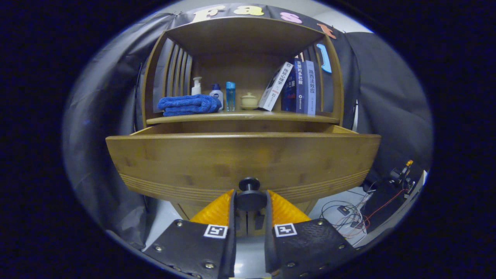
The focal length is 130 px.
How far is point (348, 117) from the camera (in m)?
0.774
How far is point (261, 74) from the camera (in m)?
0.550
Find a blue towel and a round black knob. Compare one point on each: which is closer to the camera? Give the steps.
Blue towel: at (197, 104), depth ≈ 30.0 cm
Round black knob: at (248, 183), depth ≈ 15.1 cm
Compare the depths: 15.1 < 30.0
Answer: round black knob
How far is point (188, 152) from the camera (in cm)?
14.2
